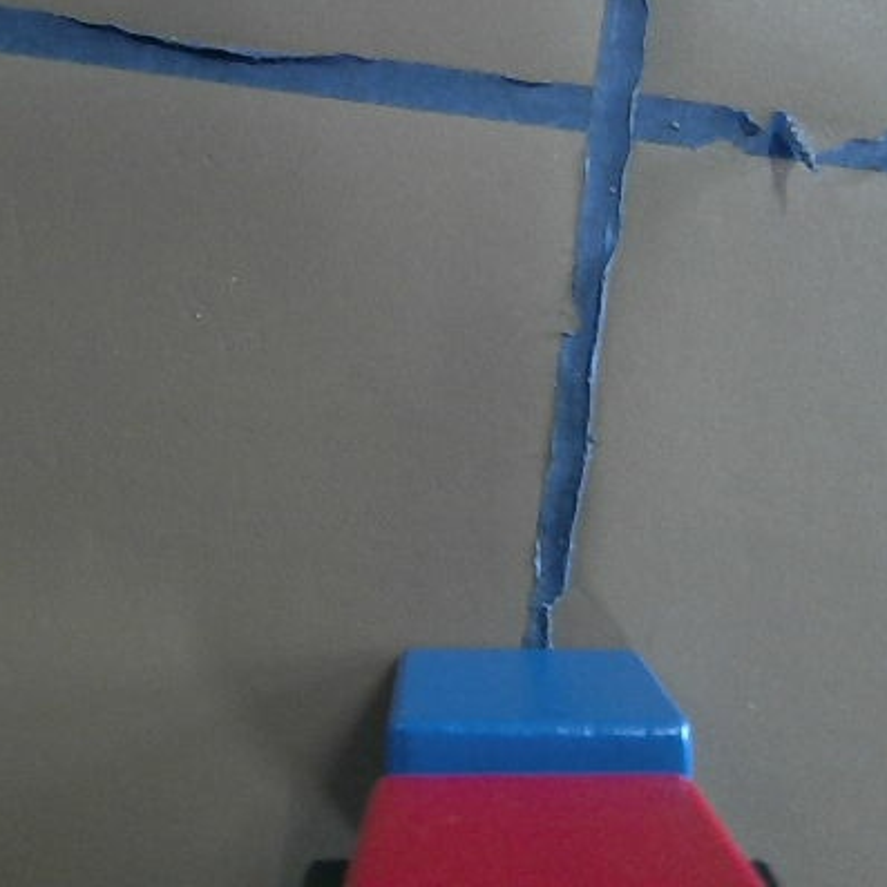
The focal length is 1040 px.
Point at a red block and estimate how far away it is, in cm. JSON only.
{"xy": [436, 830], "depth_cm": 14.2}
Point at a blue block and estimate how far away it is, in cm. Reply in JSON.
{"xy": [477, 709], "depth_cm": 17.5}
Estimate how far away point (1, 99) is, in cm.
21.8
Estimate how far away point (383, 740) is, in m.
0.217
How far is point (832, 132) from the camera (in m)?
0.224
